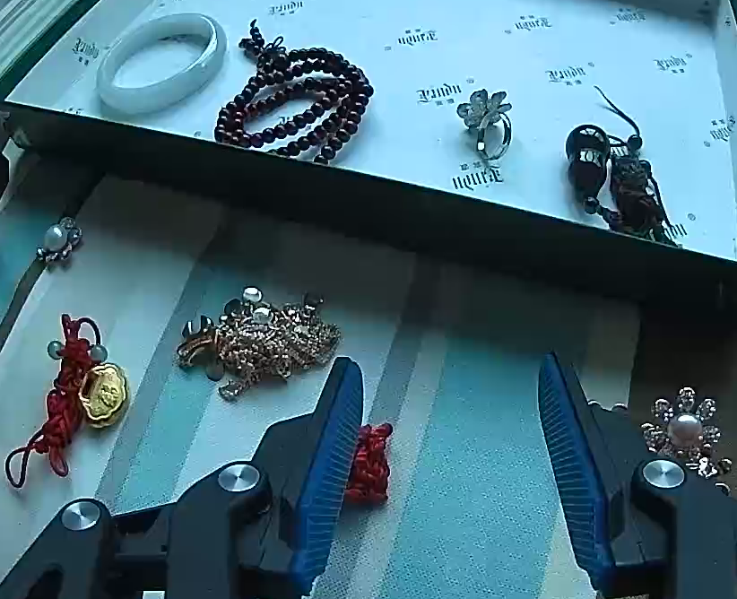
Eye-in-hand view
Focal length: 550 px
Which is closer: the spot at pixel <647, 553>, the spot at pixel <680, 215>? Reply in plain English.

The spot at pixel <647, 553> is nearer the lens.

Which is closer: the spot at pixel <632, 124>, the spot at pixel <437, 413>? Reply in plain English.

The spot at pixel <437, 413> is nearer the lens.

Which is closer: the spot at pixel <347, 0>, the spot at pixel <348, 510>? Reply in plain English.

The spot at pixel <348, 510> is nearer the lens.

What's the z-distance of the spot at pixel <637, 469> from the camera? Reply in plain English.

It's about 76 millimetres away.

